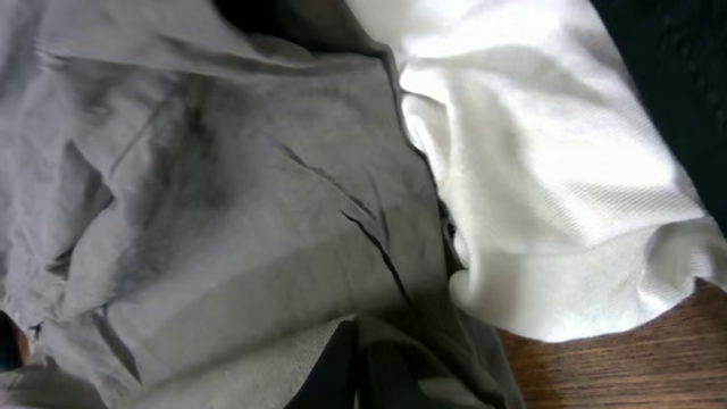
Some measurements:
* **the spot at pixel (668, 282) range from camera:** 82 millimeters
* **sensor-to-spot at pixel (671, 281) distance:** 81 millimeters
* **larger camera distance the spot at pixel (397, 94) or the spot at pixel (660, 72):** the spot at pixel (397, 94)
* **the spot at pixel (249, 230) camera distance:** 159 millimeters
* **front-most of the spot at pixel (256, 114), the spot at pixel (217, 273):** the spot at pixel (256, 114)
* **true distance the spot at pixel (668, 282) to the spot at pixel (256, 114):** 130 millimeters
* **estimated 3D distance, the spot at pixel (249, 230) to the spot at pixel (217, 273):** 38 millimeters
